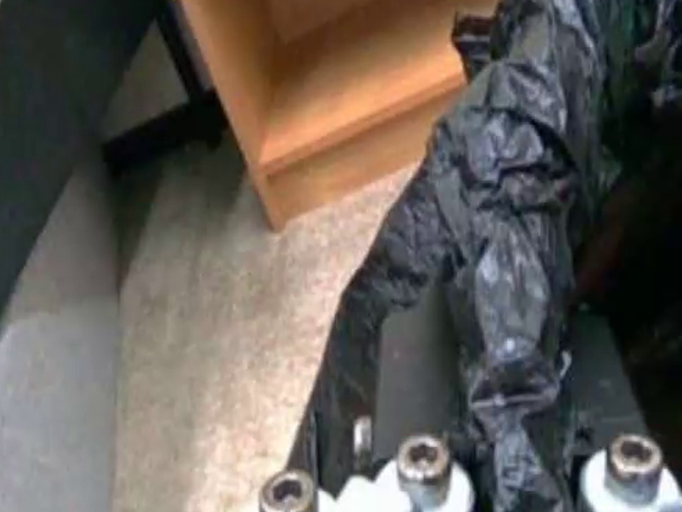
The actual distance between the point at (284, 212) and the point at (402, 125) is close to 16.3 centimetres.
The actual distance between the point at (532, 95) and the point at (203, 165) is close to 94.0 centimetres.
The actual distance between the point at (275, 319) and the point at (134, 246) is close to 31.8 centimetres.
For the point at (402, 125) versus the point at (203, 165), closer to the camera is the point at (402, 125).
